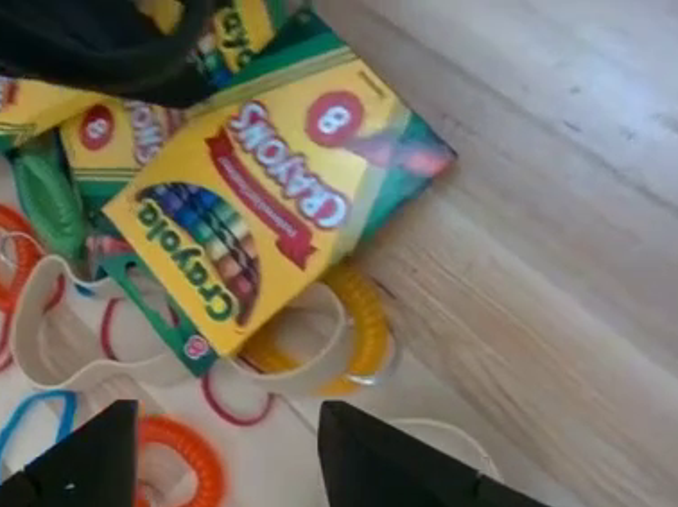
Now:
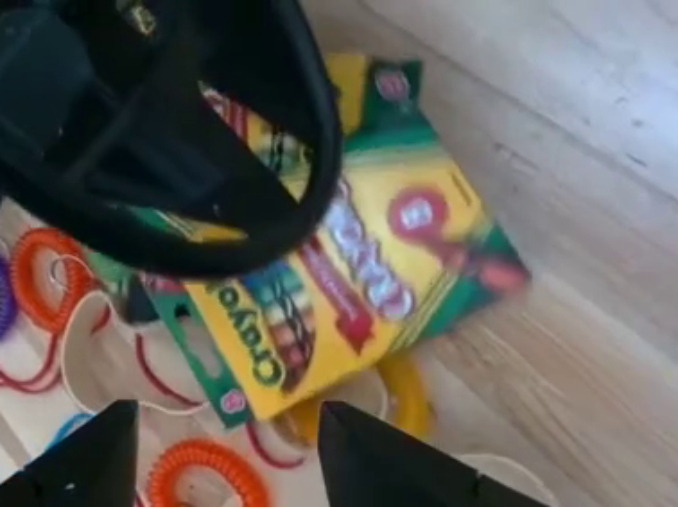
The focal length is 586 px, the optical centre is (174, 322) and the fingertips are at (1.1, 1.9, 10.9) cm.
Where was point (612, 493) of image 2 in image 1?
[556, 460]
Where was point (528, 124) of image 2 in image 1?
[470, 93]
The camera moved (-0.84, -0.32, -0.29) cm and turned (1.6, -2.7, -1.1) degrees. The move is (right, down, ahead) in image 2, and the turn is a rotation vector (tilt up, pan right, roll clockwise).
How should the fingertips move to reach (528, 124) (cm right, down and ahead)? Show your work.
In image 1: (470, 93)
Lens distortion: small, but the shift is too small to rely on once the turn is undone
Depth by eye ≈ 18.0 cm
Right of the camera ≈ 11.0 cm
Down from the camera ≈ -6.2 cm
Offset = (right, down, depth) - fingertips = (11.0, -6.2, 18.0) - (1.1, 1.9, 10.9) = (9.9, -8.1, 7.1) cm
Would closing now pinch that exact spot? no
